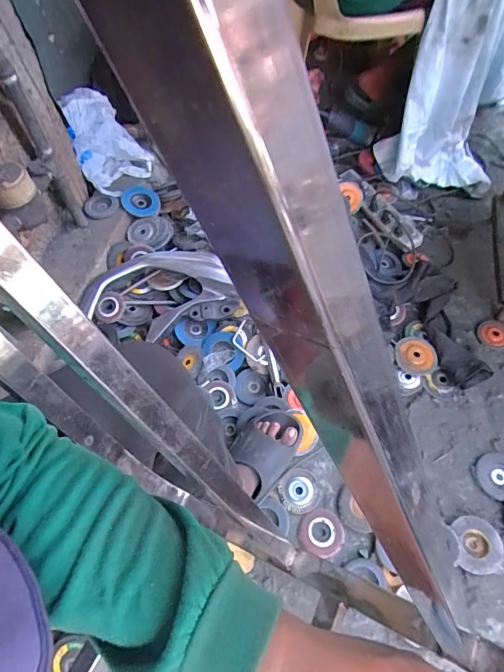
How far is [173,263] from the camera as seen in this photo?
992 millimetres

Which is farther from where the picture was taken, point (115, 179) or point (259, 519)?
point (115, 179)

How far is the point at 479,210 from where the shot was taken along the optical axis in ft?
4.004

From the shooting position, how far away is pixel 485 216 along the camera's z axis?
1206 millimetres

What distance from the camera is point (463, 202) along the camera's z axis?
1253 millimetres

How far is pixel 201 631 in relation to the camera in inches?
8.07

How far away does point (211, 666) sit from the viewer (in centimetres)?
20.3

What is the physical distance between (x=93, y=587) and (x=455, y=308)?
41.49 inches

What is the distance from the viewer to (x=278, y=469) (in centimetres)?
81.9

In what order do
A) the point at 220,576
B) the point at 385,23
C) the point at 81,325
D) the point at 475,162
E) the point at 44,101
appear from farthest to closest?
1. the point at 475,162
2. the point at 385,23
3. the point at 44,101
4. the point at 220,576
5. the point at 81,325

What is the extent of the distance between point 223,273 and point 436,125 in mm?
829

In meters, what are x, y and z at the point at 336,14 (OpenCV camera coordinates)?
(0.213, -0.814, 1.040)

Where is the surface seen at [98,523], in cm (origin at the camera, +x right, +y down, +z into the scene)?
(-9.0, 11.0, 24.0)

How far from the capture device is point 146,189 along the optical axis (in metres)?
1.140

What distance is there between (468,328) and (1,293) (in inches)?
41.94

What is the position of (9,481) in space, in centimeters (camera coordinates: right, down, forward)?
(-14.3, 8.6, 24.3)

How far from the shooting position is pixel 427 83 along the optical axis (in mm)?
1088

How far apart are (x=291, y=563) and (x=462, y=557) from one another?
581mm

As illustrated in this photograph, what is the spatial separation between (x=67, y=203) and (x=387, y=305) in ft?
2.676

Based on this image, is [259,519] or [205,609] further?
[259,519]

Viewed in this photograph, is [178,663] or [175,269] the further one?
[175,269]

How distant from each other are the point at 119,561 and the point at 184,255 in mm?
827

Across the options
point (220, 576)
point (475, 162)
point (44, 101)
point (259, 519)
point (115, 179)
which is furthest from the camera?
point (475, 162)
